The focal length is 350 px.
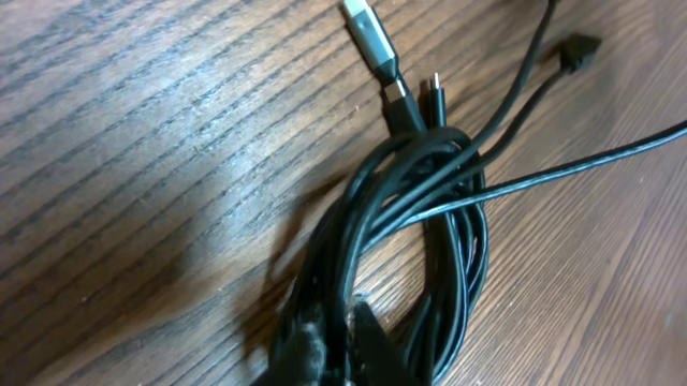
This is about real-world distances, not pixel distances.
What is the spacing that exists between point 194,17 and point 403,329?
0.142 m

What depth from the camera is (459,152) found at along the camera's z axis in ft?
0.447

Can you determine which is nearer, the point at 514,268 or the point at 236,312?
the point at 236,312

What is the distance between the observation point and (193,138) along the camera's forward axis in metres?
0.111

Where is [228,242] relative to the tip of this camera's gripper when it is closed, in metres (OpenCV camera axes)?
(-0.038, -0.017, 0.021)

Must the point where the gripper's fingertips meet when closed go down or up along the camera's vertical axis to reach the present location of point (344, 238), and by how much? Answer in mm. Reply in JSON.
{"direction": "up", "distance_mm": 20}

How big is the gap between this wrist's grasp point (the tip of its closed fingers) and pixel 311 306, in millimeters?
18

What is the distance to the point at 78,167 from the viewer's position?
3.83 inches

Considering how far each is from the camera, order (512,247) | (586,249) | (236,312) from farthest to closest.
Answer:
(586,249), (512,247), (236,312)

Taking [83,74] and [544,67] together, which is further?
[544,67]

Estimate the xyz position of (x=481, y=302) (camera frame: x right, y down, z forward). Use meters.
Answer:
(0.068, 0.055, 0.174)

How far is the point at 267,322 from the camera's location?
12.3cm

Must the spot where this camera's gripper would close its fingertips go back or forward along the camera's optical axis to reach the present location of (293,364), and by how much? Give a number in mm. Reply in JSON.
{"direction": "back", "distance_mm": 26}

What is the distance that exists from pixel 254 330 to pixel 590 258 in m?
0.213

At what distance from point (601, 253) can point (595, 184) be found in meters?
0.046

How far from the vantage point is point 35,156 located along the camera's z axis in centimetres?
9.3

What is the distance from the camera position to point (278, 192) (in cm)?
12.4

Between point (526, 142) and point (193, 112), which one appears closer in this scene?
point (193, 112)

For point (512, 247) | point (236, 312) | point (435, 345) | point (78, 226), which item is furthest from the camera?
point (512, 247)

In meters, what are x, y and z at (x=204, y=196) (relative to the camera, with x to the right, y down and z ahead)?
(-0.045, 0.001, 0.113)

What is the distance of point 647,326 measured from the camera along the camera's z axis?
0.843 ft

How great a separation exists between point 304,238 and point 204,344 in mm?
48

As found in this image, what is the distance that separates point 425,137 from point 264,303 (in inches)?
3.26

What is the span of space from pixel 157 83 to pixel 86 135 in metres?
0.025

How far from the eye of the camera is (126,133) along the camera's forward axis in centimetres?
10.3

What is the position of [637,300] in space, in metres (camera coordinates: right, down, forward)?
(0.211, 0.077, 0.249)

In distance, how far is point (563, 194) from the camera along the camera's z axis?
205 millimetres
